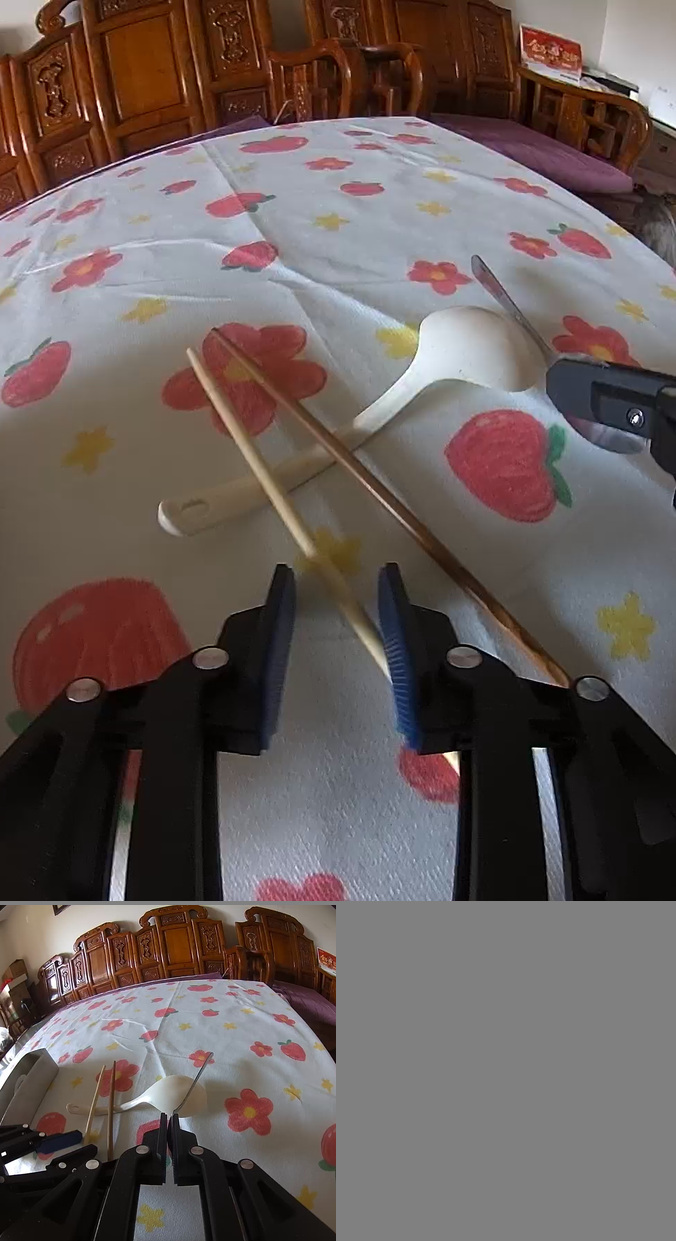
[request] depth of the spot at (242, 1124)
[reply] The camera is 0.139 m from the spot at (242, 1124).
[request] How far from the camera would you say the spot at (136, 1118) is?
[reply] About 0.167 m.
[request] Please tell me whether the spot at (278, 975) or the strawberry-print worktop at (248, 1029) is farther from the camera.
[reply] The spot at (278, 975) is more distant.
[request] Estimate depth: the spot at (195, 1187).
[reply] About 0.107 m from the camera.
[request] Give me the range from the camera to the spot at (273, 1133).
[reply] It's 0.123 m away.
